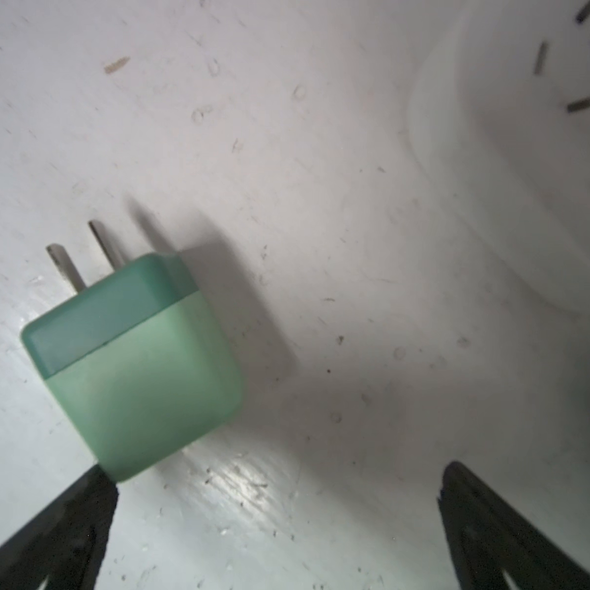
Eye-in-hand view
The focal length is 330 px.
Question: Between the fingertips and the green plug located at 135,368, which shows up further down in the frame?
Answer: The fingertips.

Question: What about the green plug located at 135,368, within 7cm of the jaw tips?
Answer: Yep.

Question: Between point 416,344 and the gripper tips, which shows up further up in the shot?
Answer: Point 416,344.

